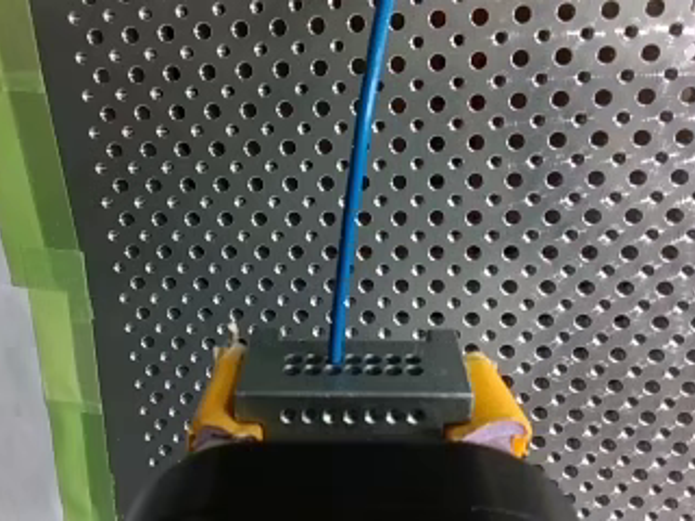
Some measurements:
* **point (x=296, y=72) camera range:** 0.342 meters
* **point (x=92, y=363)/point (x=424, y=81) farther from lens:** point (x=92, y=363)
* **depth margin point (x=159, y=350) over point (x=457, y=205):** 0.057 meters
